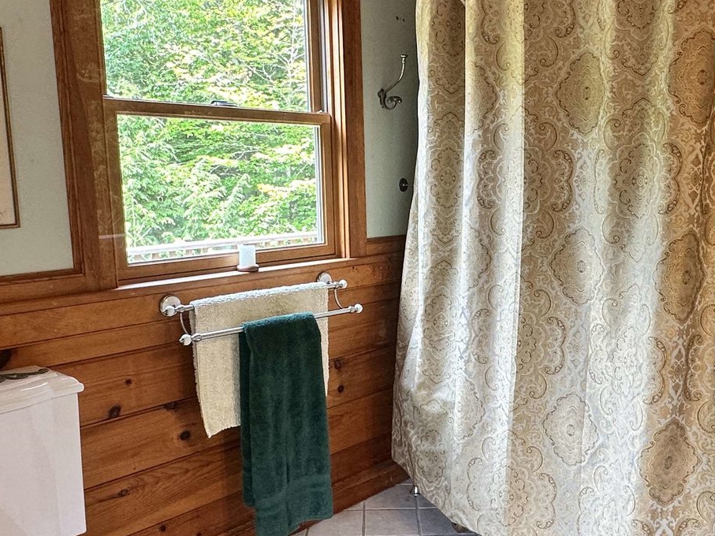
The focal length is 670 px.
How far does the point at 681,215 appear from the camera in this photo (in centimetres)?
166

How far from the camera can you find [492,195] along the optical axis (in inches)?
84.6

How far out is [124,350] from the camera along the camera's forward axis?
202 cm

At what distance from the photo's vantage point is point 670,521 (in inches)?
69.0

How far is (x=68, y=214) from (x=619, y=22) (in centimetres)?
159

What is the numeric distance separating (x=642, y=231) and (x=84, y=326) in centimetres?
155

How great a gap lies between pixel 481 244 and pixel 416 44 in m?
0.95

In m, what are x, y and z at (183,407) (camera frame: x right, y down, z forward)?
(-0.55, 0.45, 2.18)

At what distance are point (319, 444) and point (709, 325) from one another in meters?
1.30

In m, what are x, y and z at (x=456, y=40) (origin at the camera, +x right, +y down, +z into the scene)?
(0.35, -0.79, 2.32)

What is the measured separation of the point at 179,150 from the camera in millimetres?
2175

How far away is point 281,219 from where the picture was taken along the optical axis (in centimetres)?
245

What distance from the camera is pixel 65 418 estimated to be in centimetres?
173

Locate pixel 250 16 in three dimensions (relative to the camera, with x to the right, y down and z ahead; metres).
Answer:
(-0.35, -0.85, 2.31)

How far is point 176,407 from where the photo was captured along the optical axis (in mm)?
2161

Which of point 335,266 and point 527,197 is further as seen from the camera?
point 335,266

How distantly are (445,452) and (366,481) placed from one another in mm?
513

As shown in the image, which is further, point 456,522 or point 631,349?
point 456,522

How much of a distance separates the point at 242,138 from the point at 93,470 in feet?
3.73

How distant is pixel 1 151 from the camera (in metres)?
1.78
